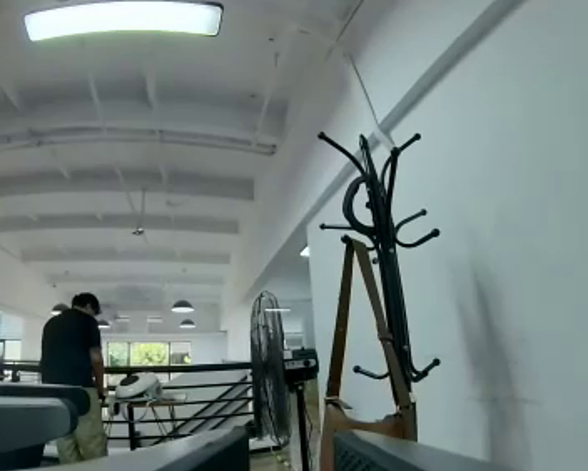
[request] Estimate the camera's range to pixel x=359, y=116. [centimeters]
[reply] 150.7 centimeters
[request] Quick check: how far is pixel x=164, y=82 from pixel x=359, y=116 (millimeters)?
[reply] 2061 millimeters
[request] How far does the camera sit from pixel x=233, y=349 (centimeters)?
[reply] 393.0 centimeters
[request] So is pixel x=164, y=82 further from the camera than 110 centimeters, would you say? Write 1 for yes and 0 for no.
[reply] 1
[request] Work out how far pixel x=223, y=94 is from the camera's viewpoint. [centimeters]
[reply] 262.8 centimeters
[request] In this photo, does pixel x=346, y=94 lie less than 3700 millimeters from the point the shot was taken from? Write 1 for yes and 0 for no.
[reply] 1
